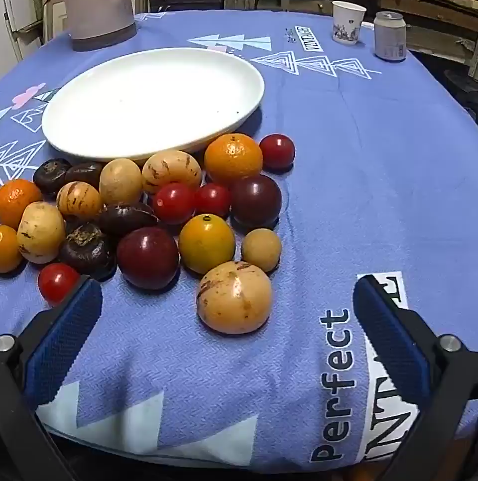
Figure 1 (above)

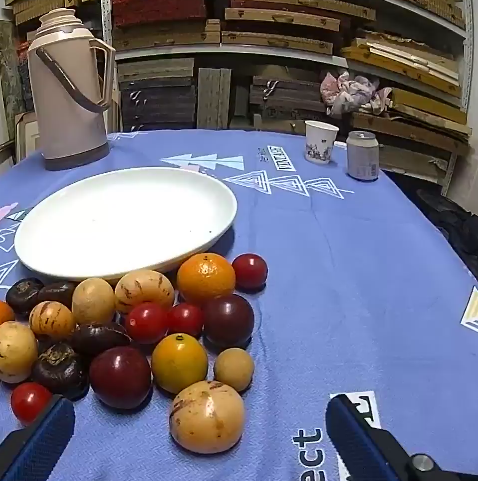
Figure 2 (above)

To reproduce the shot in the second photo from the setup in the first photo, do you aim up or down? up
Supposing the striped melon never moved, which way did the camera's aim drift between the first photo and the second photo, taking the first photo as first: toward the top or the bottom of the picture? the top
